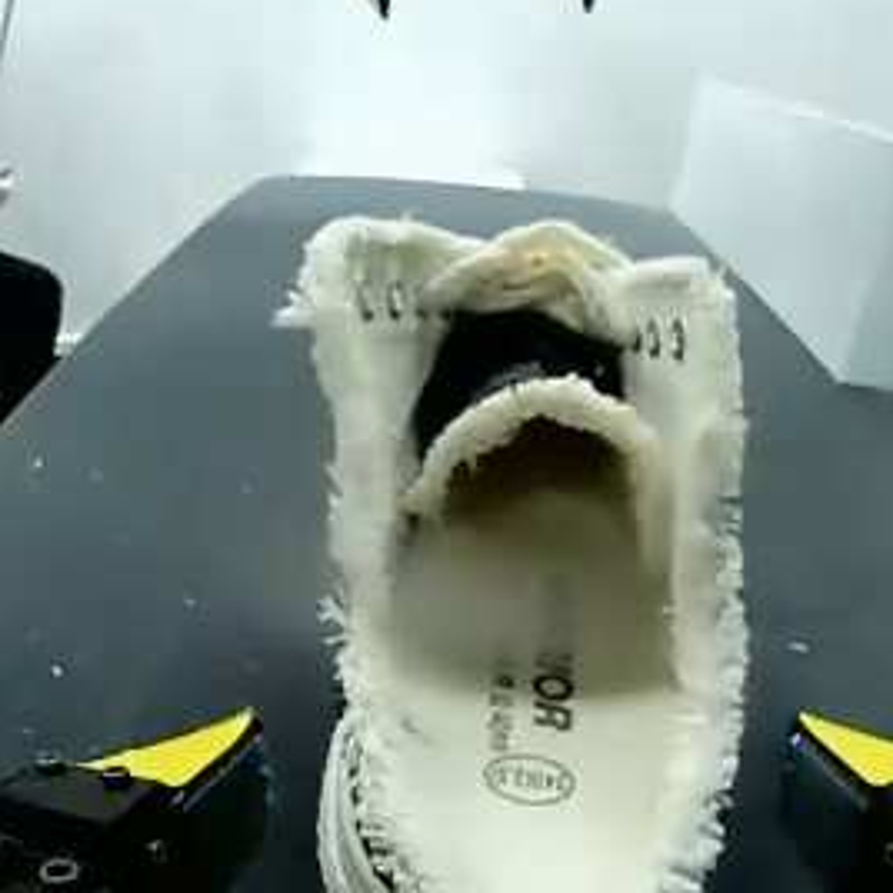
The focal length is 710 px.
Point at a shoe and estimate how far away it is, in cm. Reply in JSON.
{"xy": [534, 391], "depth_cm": 14.0}
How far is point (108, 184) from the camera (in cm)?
133.6
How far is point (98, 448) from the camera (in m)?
0.23
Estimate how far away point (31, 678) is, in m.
0.14
